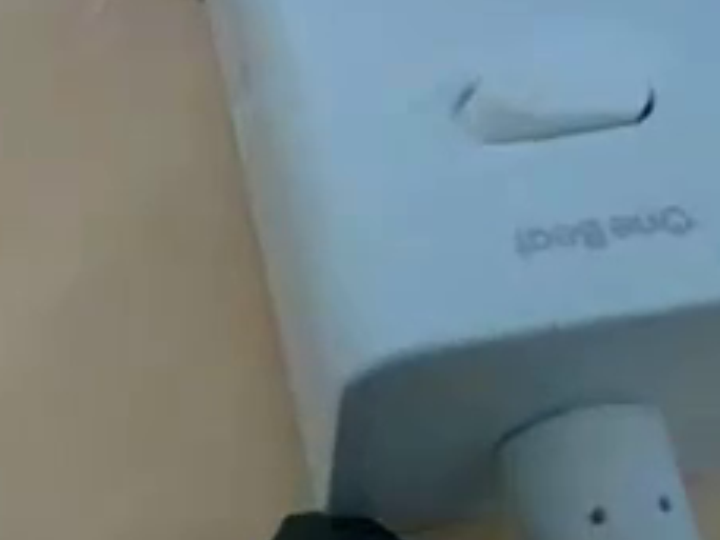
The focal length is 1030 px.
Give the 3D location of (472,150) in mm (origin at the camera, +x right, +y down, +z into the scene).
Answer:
(10, -11, 96)

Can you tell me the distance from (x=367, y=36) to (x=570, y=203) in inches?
1.04

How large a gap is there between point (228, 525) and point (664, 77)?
0.070m

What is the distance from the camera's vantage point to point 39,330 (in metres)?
0.138

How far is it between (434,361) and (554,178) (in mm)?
21

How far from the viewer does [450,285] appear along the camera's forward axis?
88mm

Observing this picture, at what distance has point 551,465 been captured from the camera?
0.315ft

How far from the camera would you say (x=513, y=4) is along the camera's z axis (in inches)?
4.22

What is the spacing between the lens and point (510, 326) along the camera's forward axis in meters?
0.086

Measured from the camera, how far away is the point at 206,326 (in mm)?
141

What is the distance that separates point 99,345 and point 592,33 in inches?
2.91

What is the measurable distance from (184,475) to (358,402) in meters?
0.048

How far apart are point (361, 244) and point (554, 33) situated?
0.032 meters

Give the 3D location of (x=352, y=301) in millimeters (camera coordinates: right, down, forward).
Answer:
(-1, 3, 88)

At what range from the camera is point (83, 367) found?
0.135 metres

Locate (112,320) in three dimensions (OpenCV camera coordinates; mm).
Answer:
(-35, 7, 140)

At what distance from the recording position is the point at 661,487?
9.5 cm

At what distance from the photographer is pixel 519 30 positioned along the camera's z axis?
0.105 metres
